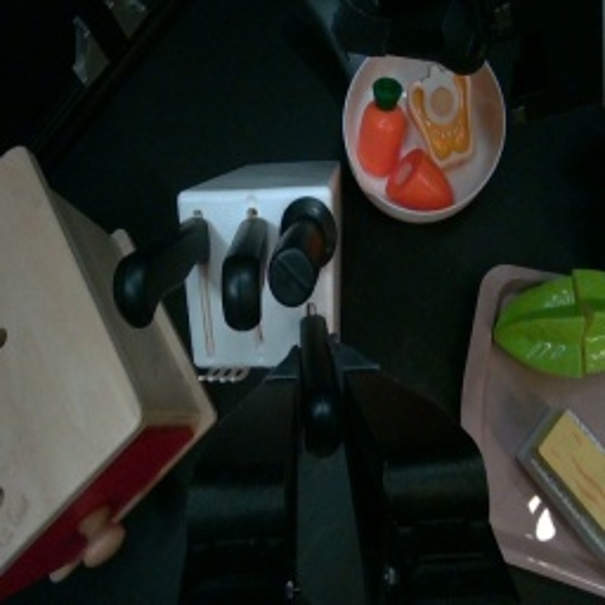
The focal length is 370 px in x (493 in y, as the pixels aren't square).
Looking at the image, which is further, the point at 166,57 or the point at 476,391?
the point at 166,57

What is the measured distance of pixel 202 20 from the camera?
1.157ft

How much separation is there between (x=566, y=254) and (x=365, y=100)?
0.587 ft

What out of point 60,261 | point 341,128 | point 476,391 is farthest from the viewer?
point 341,128

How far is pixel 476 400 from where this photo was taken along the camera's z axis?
0.256 metres

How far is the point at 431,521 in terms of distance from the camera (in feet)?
0.235

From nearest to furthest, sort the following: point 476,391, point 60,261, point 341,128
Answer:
point 60,261 < point 476,391 < point 341,128

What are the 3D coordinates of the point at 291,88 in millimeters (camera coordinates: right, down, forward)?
(-10, -145, 328)

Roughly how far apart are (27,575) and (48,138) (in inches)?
10.48

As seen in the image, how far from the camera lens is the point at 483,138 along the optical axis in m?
0.287

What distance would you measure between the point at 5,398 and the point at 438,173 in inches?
11.33

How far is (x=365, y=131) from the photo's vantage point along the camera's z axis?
0.973 ft

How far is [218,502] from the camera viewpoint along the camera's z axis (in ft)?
0.230

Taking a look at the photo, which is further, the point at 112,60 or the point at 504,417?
the point at 112,60

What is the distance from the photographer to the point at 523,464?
24.7cm

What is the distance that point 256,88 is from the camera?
0.332 meters

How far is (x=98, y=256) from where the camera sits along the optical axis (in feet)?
0.786

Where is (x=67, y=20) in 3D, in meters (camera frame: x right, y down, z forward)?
(-0.191, -0.174, 0.297)

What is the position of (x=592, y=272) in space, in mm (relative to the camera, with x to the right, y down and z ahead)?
(190, -16, 242)

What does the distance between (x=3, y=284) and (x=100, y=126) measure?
0.195 m

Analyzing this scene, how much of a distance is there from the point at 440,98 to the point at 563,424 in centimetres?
19.8

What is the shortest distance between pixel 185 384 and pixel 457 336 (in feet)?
0.668
